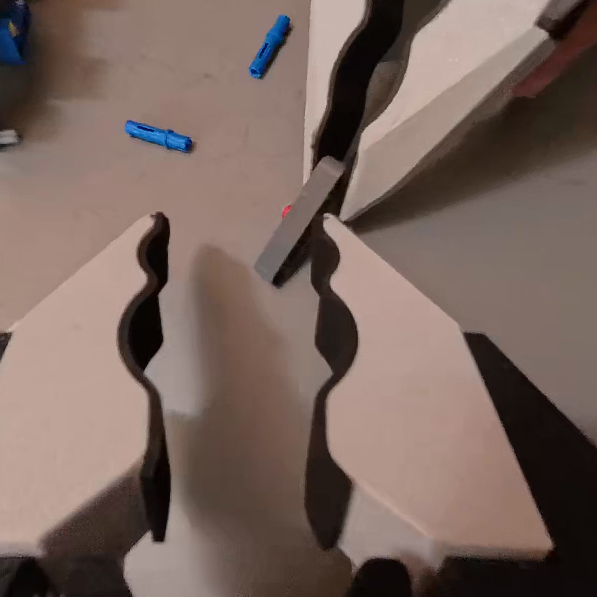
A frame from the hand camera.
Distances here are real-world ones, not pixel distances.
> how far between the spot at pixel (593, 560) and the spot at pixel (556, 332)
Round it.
Somewhere around 4 inches.
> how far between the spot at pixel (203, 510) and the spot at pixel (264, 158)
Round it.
Somewhere around 4 inches.
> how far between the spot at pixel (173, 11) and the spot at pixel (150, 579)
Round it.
Somewhere around 7 inches.
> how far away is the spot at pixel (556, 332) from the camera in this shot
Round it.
6 inches.
